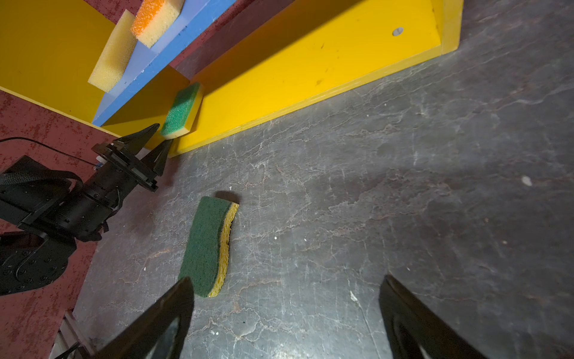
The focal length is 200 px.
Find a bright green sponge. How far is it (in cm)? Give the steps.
Pixel: (181, 110)
Endpoints: (171, 139), (197, 82)
Size in the image = √((197 − 171)² + (139 − 82)²) = 63 px
Real size ≈ 12.4 cm
Distance = focal length × real size / size in the image = 200 × 12.4 / 63 = 39.4 cm
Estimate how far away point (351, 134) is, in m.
0.214
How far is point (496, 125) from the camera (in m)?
0.147
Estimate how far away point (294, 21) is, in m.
0.311
